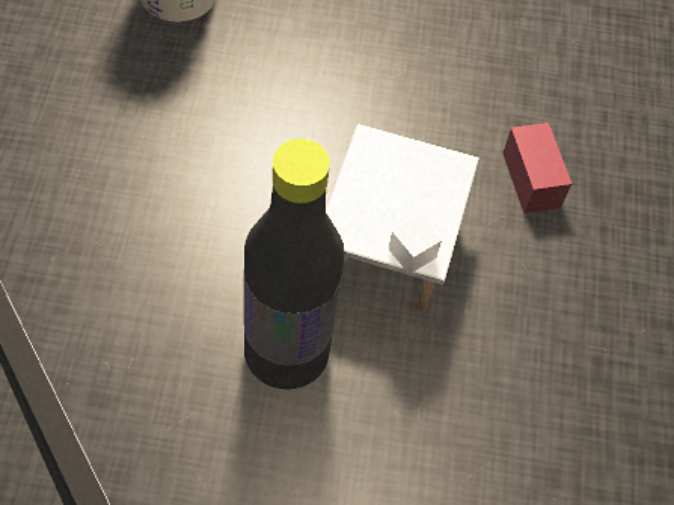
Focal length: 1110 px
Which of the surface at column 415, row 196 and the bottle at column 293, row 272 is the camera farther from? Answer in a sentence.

Between the bottle at column 293, row 272 and the surface at column 415, row 196, the one that lies farther from the camera is the surface at column 415, row 196.

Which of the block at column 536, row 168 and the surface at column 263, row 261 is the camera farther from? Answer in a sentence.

Between the surface at column 263, row 261 and the block at column 536, row 168, the one that lies farther from the camera is the block at column 536, row 168.

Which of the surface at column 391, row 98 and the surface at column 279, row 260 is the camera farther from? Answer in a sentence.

Between the surface at column 279, row 260 and the surface at column 391, row 98, the one that lies farther from the camera is the surface at column 391, row 98.

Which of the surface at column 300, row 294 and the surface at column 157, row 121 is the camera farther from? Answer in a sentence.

Between the surface at column 157, row 121 and the surface at column 300, row 294, the one that lies farther from the camera is the surface at column 157, row 121.

